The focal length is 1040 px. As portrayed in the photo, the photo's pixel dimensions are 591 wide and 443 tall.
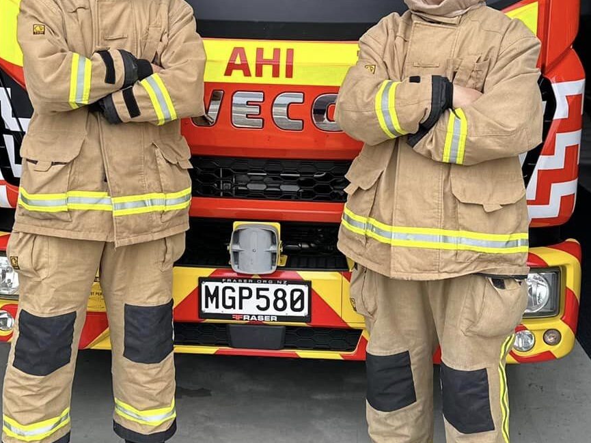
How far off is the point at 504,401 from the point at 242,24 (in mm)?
1313

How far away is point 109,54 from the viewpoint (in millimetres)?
2673

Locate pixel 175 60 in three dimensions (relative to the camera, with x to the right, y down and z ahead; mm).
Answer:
(-327, -438, 2796)

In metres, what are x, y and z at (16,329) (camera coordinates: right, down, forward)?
(-0.79, 0.31, 2.94)

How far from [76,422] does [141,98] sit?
1452 mm

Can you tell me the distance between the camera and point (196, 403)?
382 cm

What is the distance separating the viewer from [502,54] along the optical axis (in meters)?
2.64

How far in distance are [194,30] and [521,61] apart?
89 cm

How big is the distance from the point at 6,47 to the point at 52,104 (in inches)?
22.8

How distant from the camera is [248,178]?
3246 millimetres

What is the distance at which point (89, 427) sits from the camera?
361 cm

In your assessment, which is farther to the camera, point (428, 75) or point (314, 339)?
point (314, 339)

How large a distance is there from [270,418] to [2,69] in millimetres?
1533

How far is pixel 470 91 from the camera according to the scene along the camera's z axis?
2.61 meters

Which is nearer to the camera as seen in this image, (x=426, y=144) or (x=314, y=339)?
(x=426, y=144)

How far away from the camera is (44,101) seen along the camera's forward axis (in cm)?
267

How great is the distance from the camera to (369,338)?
2983 mm

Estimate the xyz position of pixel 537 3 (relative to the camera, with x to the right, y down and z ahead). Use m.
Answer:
(0.72, -0.65, 3.11)

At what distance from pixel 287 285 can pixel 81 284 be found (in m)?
0.65

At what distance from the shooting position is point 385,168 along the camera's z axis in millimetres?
2781
